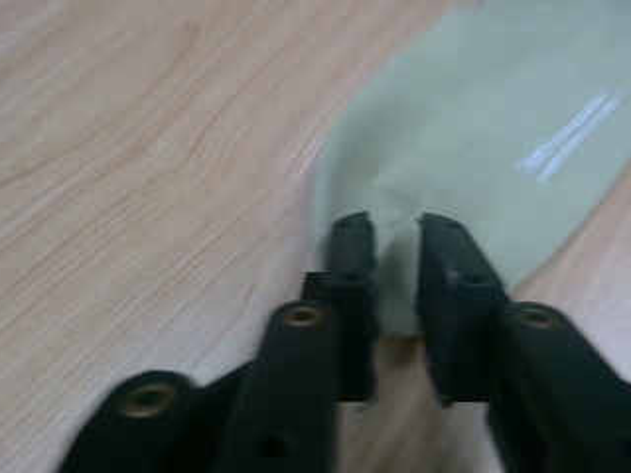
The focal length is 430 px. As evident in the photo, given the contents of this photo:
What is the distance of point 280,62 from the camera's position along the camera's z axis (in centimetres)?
16.2

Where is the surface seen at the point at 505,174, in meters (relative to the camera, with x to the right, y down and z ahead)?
(0.058, -0.019, 0.126)

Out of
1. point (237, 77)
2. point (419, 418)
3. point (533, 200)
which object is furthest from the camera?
point (237, 77)

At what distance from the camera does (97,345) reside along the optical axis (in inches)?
4.85

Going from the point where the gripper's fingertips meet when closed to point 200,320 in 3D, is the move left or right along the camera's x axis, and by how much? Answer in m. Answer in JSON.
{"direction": "left", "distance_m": 0.052}

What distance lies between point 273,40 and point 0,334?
132 mm

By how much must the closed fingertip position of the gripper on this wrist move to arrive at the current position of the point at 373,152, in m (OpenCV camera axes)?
(-0.003, -0.032, 0.011)

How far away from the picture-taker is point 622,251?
11.2 cm

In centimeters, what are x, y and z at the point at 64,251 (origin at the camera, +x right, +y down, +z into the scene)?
(-7.7, 0.5, 13.9)

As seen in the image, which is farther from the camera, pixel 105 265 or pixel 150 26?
pixel 150 26

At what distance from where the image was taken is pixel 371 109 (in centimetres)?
12.8

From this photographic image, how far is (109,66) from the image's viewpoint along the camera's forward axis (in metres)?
0.173

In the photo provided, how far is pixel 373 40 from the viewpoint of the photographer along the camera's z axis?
160 mm

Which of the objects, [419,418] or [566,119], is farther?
[566,119]

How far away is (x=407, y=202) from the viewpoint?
113 mm

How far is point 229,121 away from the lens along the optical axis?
6.00 inches

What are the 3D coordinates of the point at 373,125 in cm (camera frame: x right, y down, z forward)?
(1.7, -3.3, 12.6)

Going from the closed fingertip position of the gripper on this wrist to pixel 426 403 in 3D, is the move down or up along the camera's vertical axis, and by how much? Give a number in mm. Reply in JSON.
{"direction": "down", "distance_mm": 34}

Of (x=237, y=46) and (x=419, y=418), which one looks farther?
(x=237, y=46)

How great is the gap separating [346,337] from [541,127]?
3.97 inches

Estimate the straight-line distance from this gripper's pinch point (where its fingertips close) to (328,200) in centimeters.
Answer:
2.4

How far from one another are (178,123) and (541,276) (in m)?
0.129

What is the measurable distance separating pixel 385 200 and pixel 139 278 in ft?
0.248

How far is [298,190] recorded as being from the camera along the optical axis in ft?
0.445

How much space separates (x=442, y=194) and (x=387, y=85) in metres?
0.048

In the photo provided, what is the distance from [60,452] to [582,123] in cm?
17.5

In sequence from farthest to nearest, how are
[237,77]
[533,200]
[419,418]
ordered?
[237,77] → [533,200] → [419,418]
